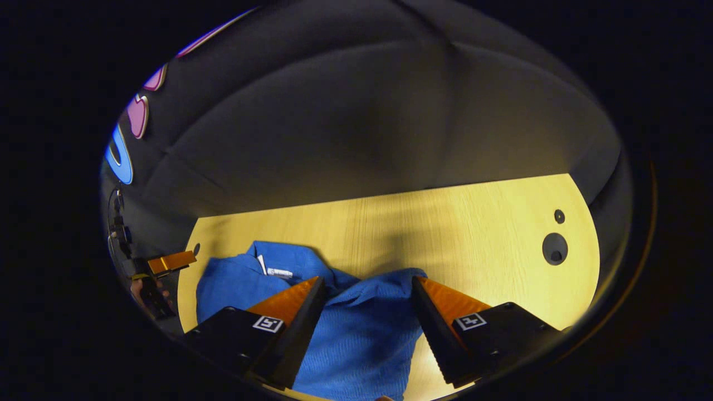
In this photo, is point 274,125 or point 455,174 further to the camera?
point 455,174

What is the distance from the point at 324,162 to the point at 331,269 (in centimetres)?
15.8

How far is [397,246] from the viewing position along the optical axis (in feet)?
0.747

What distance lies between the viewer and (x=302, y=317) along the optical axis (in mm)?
80

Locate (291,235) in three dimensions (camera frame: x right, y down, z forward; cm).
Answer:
(-12.0, 6.2, 30.0)

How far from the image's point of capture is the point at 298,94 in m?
0.110

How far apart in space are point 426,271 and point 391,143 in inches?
6.79

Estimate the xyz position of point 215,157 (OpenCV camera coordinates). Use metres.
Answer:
(-0.194, -0.073, 0.176)

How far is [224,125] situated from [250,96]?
0.181ft

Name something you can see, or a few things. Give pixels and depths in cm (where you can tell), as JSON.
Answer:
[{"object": "table", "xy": [446, 222], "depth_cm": 22.5}, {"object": "collar label", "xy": [278, 272], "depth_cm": 24.2}, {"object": "garment", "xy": [362, 334]}]

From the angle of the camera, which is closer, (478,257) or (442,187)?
(478,257)

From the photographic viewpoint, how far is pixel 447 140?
15.4 centimetres

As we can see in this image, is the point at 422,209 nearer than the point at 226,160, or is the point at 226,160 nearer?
the point at 226,160

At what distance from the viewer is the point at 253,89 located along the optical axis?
0.097 meters

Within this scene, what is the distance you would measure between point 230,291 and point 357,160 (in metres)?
0.357

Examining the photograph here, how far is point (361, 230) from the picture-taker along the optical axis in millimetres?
261

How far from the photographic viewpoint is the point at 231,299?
0.228 m

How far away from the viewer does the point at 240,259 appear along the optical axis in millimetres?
281
